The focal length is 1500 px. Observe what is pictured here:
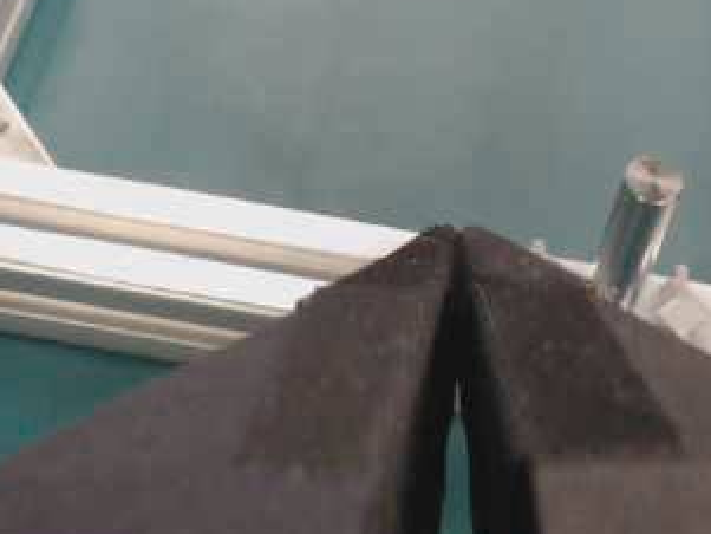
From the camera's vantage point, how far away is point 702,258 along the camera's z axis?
38.7 centimetres

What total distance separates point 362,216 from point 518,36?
7.9 centimetres

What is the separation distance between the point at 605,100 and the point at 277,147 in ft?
0.305

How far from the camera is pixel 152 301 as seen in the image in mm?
345

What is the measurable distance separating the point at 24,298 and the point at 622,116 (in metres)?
0.168

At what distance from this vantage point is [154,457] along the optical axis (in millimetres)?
84

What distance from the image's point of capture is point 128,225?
0.353 metres

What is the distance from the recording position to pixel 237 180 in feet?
1.282

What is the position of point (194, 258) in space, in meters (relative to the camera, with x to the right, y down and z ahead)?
(-0.038, -0.002, 0.355)

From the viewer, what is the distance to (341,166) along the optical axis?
39.6cm

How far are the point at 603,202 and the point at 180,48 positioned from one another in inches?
4.84

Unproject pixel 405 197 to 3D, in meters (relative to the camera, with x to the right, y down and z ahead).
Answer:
(0.013, -0.018, 0.392)

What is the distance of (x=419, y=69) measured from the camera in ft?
1.365

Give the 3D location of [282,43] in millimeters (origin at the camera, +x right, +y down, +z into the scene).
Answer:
(-20, -62, 418)

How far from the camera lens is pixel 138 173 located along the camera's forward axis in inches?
15.34

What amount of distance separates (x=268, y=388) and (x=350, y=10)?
341 mm

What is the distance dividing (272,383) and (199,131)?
0.308 m

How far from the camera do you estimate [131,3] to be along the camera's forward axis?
16.63 inches
